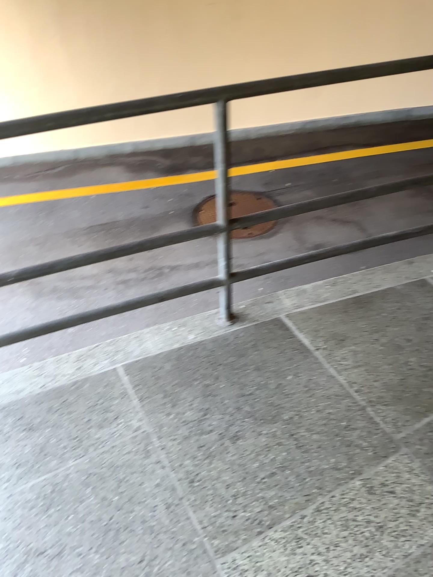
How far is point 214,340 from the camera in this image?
75.2 inches

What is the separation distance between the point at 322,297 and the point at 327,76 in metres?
0.90

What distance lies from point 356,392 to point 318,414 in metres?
0.17

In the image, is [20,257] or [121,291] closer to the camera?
[121,291]

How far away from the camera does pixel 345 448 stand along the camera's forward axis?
1526 mm

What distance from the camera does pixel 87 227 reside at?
13.7 feet

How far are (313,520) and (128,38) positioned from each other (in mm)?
4455

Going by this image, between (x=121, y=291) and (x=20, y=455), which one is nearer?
(x=20, y=455)

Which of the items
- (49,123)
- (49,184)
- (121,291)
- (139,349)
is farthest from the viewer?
(49,184)

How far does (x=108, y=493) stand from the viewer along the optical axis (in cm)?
145

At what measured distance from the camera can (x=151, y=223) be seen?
166 inches

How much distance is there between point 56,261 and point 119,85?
12.6 feet

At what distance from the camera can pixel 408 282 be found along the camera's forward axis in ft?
6.84

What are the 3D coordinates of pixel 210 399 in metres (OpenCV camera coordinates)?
(-0.02, 0.41, 1.70)

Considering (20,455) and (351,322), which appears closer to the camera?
(20,455)

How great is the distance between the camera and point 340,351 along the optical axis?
1833mm

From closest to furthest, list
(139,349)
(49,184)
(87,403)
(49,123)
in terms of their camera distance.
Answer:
(49,123)
(87,403)
(139,349)
(49,184)

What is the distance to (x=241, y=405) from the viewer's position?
167 cm

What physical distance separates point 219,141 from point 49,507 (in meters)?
1.21

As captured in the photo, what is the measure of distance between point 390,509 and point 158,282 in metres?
2.37

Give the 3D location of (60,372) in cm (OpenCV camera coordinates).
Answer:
(-58, 34, 179)

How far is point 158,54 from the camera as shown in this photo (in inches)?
182

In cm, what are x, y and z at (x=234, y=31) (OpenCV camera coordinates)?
(19, -251, 478)
